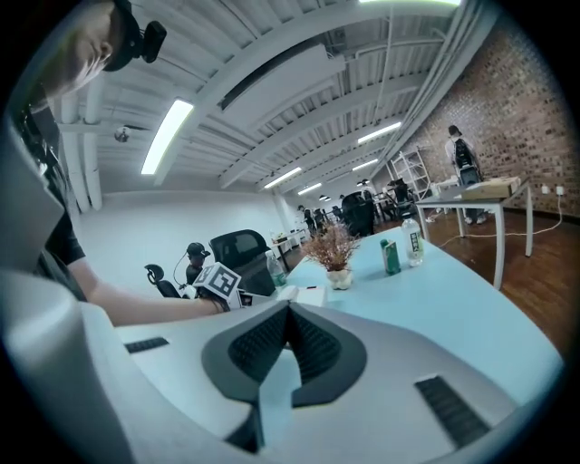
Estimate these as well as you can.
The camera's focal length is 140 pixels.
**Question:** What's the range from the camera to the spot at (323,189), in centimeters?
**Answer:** roughly 493.1 cm

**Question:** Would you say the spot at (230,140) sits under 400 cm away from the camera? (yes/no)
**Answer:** yes

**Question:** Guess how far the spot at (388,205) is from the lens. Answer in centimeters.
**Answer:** roughly 351.4 cm

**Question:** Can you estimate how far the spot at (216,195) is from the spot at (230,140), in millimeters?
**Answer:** roughly 1428 mm

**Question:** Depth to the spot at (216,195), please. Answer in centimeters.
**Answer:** roughly 314.0 cm

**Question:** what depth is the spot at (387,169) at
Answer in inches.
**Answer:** roughly 164.1 in

